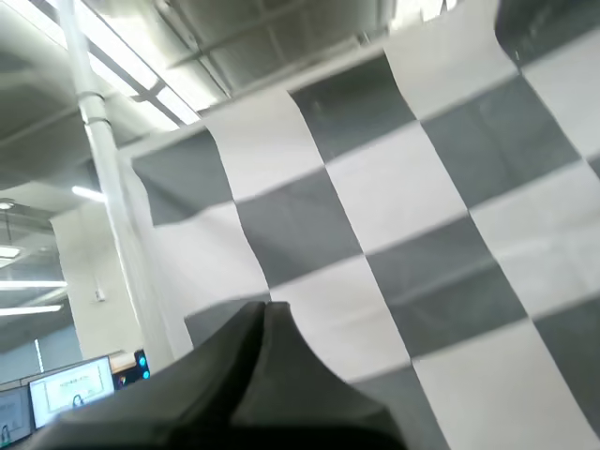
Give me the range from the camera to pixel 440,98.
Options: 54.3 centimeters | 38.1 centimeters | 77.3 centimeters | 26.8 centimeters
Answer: 54.3 centimeters
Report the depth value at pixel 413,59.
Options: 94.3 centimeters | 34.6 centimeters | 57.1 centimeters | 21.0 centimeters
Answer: 57.1 centimeters
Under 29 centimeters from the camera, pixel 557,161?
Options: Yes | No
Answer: No
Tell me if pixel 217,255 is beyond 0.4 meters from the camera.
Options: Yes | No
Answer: Yes
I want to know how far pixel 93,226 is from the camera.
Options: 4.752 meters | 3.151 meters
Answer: 4.752 meters
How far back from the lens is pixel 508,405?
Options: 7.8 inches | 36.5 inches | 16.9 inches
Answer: 16.9 inches
